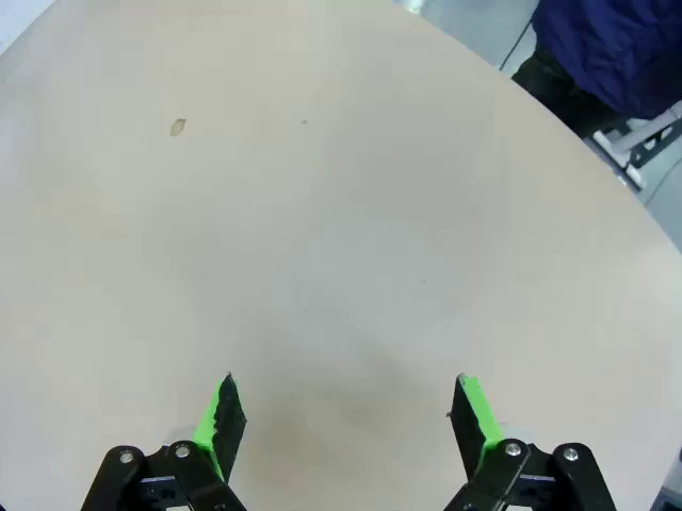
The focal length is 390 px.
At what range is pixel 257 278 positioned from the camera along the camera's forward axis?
0.825 feet

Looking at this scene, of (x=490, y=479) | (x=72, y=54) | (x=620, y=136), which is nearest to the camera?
(x=490, y=479)

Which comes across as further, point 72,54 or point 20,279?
point 72,54

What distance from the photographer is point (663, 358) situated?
291 mm

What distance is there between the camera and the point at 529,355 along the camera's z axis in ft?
0.883

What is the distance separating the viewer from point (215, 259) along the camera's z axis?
250 mm

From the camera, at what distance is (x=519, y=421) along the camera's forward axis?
259mm

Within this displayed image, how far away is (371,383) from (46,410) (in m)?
0.243

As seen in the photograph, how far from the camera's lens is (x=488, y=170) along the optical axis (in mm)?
293

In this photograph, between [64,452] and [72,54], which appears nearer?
[64,452]

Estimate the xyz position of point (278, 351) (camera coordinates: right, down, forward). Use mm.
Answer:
(-42, 53, 245)

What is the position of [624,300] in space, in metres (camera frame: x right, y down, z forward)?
(0.264, 0.029, 0.293)

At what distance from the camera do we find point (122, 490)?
75 mm

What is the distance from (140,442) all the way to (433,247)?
24.9 centimetres

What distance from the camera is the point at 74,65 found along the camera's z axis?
10.25 inches

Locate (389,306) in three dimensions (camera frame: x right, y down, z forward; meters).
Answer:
(0.031, 0.024, 0.261)

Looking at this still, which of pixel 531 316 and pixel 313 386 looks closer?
pixel 313 386

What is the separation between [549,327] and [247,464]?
0.247 meters

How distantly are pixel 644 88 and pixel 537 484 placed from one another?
665 millimetres

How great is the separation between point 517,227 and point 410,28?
211 mm

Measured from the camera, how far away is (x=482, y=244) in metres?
0.279

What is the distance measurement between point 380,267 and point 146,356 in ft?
0.564

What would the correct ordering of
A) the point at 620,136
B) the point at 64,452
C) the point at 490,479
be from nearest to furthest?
1. the point at 490,479
2. the point at 64,452
3. the point at 620,136
